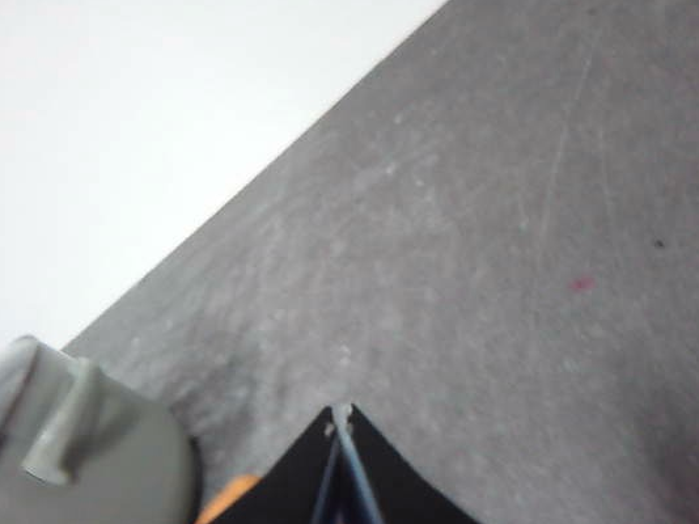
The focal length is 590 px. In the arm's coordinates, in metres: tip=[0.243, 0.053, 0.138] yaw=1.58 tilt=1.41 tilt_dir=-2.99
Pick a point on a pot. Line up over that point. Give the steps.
Pot: pixel (56, 507)
Going straight down, the gripper lands: below the image
Offset right in the image ~ -0.218 m
Offset up in the image ~ 0.104 m
Image right, in the arm's axes = (cos(yaw), sin(yaw)) = (cos(1.58), sin(1.58)) = (-0.009, 1.000)
Image up, in the arm's axes = (-sin(yaw), cos(yaw)) = (-1.000, -0.009)
Move = offset right * image right + offset up * image up = -0.218 * (-0.009, 1.000) + 0.104 * (-1.000, -0.009) = (-0.102, -0.219) m
New position = tip + move = (0.243, 0.053) + (-0.102, -0.219) = (0.141, -0.166) m
Distance to move = sqrt((-0.102)**2 + (-0.219)**2) = 0.242 m
Lined up already (within 0.02 m)? 0.242 >= 0.02, so no
